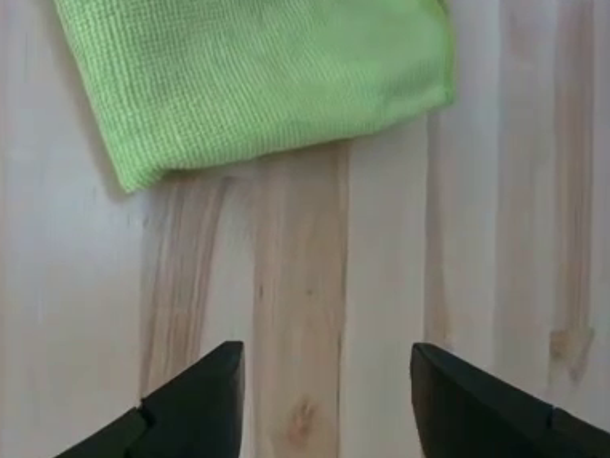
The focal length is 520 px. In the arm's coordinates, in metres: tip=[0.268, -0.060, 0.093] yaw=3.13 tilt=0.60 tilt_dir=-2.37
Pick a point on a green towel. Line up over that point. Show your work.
Green towel: at (239, 69)
Spot straight below the gripper: (200, 339)
Error right in the picture ≈ 0.008 m
Error up in the picture ≈ 0.095 m
Picture right, in the arm's axes = (cos(yaw), sin(yaw)) = (cos(3.13), sin(3.13)) = (-1.000, 0.012)
Picture up, in the arm's axes = (-sin(yaw), cos(yaw)) = (-0.012, -1.000)
Move = error right × picture right + error up × picture up = 0.008 × (-1.000, 0.012) + 0.095 × (-0.012, -1.000) = (-0.009, -0.095) m
New position = tip + move = (0.268, -0.060) + (-0.009, -0.095) = (0.259, -0.155) m
Length of the move = √((-0.009)² + (-0.095)²) = 0.095 m
Lined up already (within 0.02 m)? 0.095 ≥ 0.02, so no
